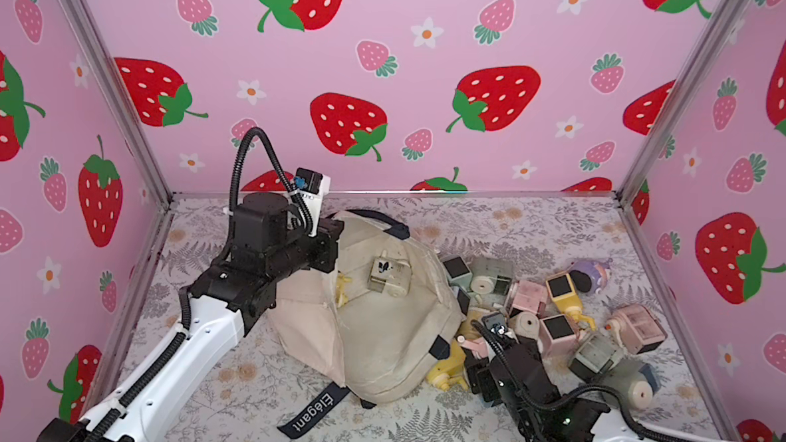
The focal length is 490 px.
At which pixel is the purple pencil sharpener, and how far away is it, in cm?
(590, 275), 100.0 cm
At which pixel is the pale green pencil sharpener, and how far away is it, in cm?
(600, 349), 90.7 cm
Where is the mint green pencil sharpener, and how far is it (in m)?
(458, 272), 0.995 m
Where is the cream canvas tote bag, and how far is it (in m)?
(371, 316), 1.036 m
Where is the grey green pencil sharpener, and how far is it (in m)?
(492, 279), 1.006 m
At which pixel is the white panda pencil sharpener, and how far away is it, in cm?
(388, 276), 101.3 cm
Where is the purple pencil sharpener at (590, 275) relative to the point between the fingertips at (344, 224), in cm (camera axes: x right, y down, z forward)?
49.6, 9.7, 20.6
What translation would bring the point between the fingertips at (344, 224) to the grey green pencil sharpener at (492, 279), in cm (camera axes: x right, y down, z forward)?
29.6, 10.6, 21.2
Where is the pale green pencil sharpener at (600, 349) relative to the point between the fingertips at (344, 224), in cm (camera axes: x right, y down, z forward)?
47.2, 22.9, 11.3
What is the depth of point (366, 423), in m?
0.874
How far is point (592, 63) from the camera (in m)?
1.007
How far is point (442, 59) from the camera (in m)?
1.000
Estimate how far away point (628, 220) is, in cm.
125.0
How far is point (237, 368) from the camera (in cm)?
94.4
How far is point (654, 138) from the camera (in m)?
1.122
